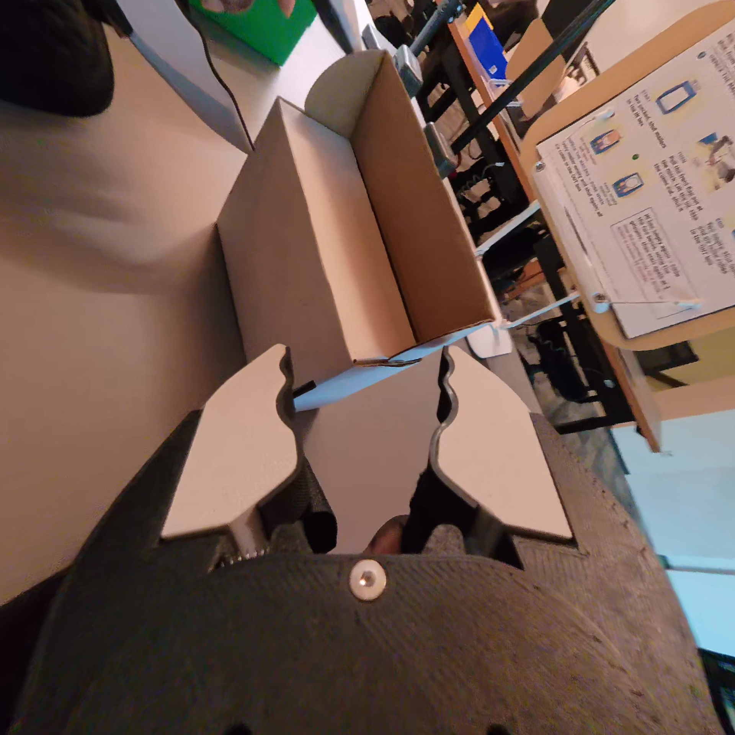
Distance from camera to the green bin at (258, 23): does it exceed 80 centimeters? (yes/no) No
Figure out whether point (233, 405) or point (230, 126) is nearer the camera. Pretty sure it's point (233, 405).
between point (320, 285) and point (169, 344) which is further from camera The farther one is point (169, 344).
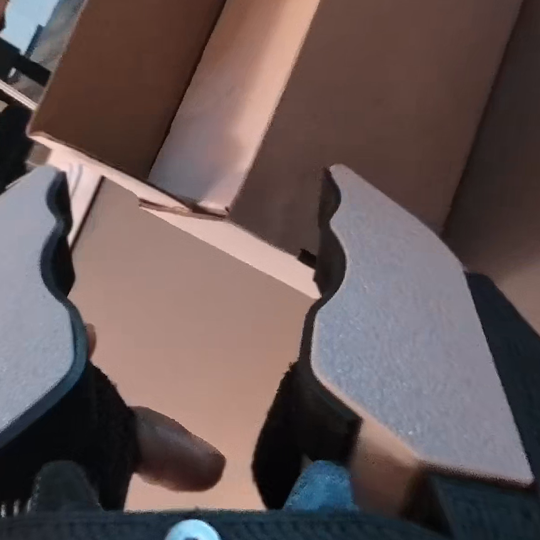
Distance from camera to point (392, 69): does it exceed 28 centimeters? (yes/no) No
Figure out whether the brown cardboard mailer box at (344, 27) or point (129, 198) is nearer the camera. Pretty sure it's the brown cardboard mailer box at (344, 27).
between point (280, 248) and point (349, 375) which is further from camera The farther one is point (280, 248).
